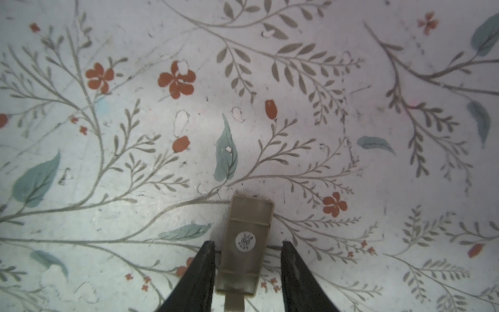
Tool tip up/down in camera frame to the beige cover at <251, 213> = Up.
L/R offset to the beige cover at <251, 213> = Right: 0.003 m.
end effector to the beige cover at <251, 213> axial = 0.009 m.
